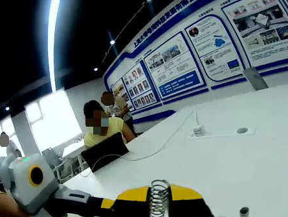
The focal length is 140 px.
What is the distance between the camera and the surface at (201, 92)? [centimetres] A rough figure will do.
230

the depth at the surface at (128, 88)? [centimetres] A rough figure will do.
397

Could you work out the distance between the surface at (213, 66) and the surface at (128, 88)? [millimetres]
2563

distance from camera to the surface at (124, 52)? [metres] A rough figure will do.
3.51

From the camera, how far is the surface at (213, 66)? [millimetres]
1933

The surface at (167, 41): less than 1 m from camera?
no

